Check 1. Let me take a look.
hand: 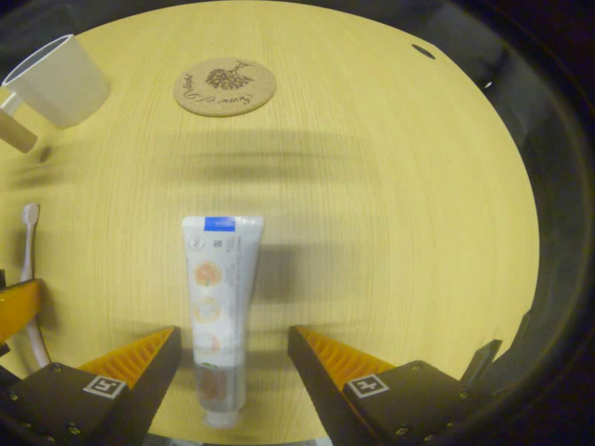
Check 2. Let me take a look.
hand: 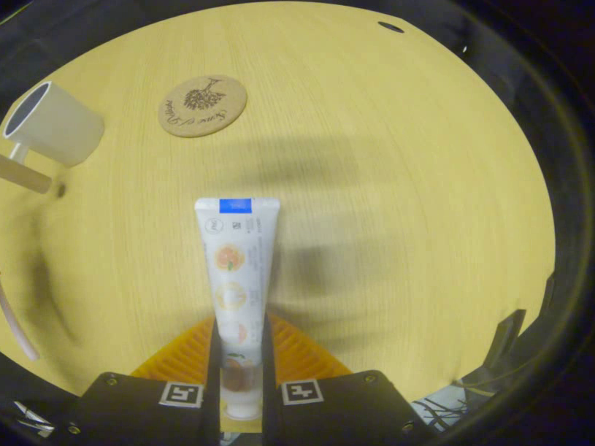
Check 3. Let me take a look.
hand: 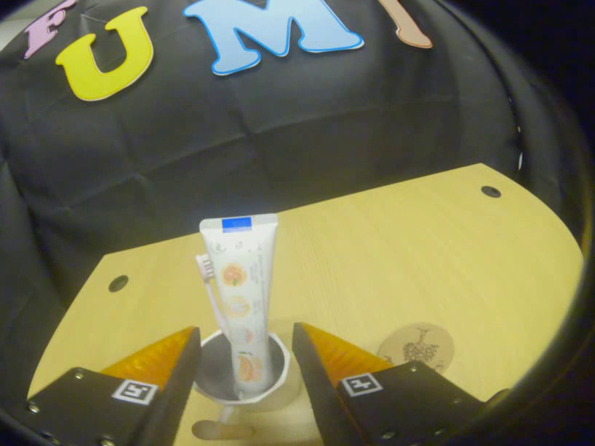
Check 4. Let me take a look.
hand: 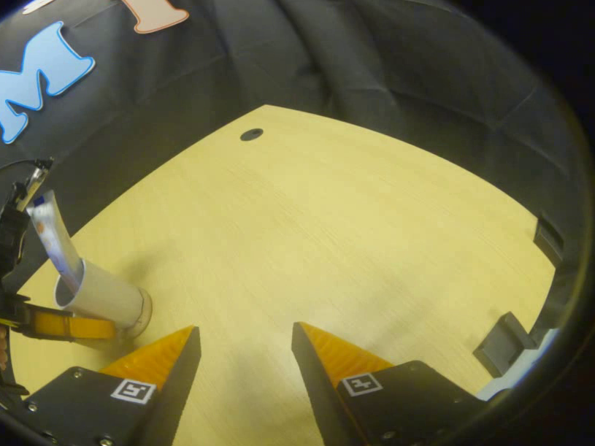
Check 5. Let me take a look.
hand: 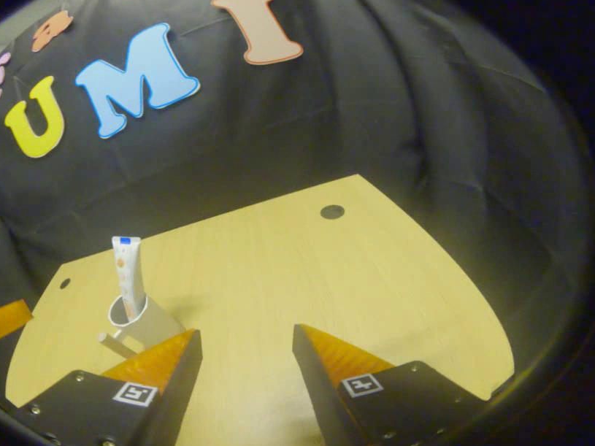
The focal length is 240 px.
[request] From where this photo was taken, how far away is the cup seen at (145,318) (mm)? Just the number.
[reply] 244
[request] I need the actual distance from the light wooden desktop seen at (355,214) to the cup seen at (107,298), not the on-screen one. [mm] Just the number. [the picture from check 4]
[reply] 313
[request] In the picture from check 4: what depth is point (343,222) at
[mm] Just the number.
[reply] 274
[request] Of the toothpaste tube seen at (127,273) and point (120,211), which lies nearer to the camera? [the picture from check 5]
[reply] toothpaste tube seen at (127,273)
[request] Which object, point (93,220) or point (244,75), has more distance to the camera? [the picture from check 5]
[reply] point (93,220)
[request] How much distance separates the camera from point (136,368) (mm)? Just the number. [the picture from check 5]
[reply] 71
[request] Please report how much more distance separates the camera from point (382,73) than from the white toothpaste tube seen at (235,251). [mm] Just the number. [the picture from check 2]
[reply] 117
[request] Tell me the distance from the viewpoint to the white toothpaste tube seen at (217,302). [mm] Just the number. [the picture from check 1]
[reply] 118
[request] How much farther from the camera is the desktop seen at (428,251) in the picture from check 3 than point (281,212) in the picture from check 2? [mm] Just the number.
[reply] 169
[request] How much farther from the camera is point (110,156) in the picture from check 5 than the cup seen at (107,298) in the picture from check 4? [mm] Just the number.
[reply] 325
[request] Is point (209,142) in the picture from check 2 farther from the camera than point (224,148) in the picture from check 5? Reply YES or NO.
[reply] NO.
